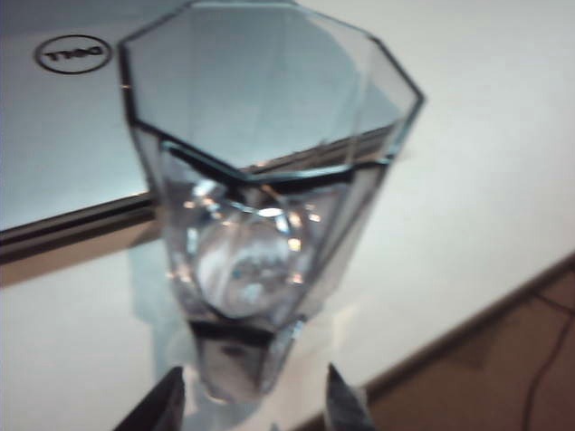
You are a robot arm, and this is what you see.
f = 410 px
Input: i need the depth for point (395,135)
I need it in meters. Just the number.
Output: 0.247
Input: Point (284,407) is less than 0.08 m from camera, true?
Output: no
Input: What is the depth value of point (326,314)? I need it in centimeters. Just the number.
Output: 17.7
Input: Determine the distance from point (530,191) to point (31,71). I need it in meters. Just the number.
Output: 0.288
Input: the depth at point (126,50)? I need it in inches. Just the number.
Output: 9.7
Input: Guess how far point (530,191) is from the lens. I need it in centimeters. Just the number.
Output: 24.3
